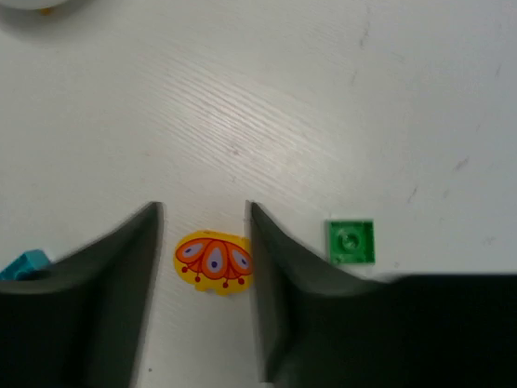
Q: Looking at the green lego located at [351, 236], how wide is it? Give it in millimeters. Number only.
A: 31
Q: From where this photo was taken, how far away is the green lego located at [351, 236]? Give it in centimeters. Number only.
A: 26.9
